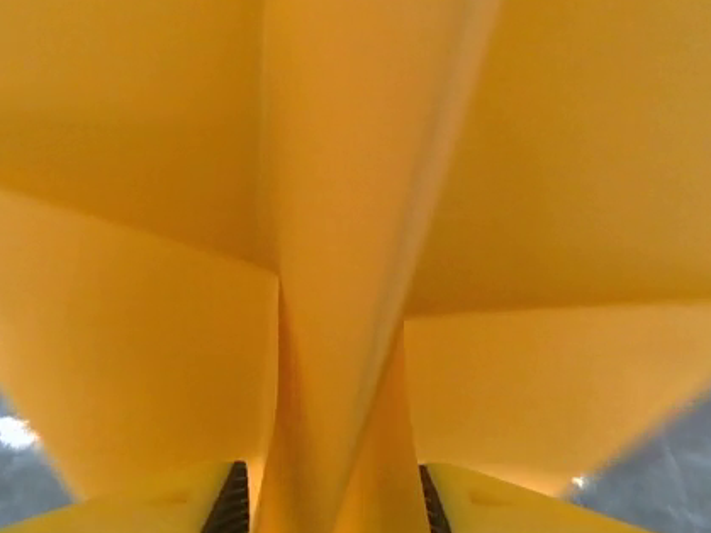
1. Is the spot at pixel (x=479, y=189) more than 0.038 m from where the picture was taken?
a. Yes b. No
a
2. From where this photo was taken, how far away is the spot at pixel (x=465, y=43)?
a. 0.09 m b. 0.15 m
a
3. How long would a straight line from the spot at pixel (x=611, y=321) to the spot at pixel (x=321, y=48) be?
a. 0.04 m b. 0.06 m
b
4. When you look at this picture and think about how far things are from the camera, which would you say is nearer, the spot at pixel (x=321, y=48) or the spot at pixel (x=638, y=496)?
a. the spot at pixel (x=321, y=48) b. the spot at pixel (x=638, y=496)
a
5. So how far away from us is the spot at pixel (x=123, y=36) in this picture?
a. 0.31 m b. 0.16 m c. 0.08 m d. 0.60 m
c
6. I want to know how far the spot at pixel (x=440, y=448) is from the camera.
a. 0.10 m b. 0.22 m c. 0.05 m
a
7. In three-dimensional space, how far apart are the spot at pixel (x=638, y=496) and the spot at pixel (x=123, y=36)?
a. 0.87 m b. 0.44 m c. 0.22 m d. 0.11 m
d
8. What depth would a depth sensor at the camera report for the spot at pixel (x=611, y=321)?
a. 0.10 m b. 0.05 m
a
